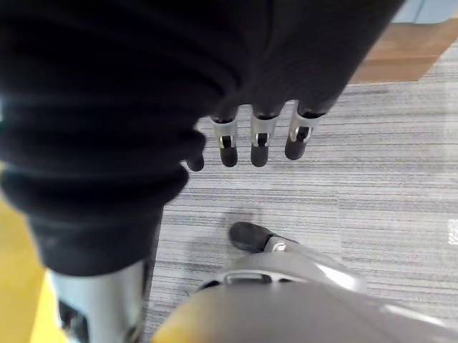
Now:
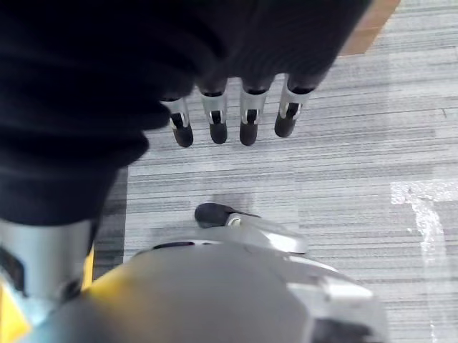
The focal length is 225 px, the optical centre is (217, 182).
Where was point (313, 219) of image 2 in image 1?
[358, 252]
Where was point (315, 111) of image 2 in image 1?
[363, 136]
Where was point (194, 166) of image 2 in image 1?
[232, 183]
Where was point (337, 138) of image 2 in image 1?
[388, 167]
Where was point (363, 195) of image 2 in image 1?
[416, 230]
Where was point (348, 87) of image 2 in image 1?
[401, 114]
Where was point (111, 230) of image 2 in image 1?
hidden
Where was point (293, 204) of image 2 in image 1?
[336, 233]
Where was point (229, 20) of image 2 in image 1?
on the gripper
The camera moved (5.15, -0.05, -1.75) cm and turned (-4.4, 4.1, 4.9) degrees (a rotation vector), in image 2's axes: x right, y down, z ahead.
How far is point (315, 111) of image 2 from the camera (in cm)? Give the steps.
In image 1: (363, 136)
Lens distortion: small
With the camera's turn undone = (363, 136) rotated by (4.4, -4.1, -4.9) degrees = (339, 109)
Shift in x = 339 - 315 = 24 px
Pixels from centre = 339 - 217 = 122 px
Depth = (focal length × move right - pixels from centre × move ahead) / shift = (225 × 5.15 - 122 × (-1.75)) / 24 = (1158.75 - (-213.5)) / 24 = 1372.25 / 24 = 57.2 cm
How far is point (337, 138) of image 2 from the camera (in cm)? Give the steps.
In image 1: (388, 167)
Lens distortion: small
With the camera's turn undone = (388, 167) rotated by (4.4, -4.1, -4.9) degrees = (363, 137)
Shift in x = 363 - 337 = 26 px
Pixels from centre = 363 - 217 = 146 px
Depth = (focal length × move right - pixels from centre × move ahead) / shift = (225 × 5.15 - 146 × (-1.75)) / 26 = (1158.75 - (-255.5)) / 26 = 1414.25 / 26 = 54.4 cm
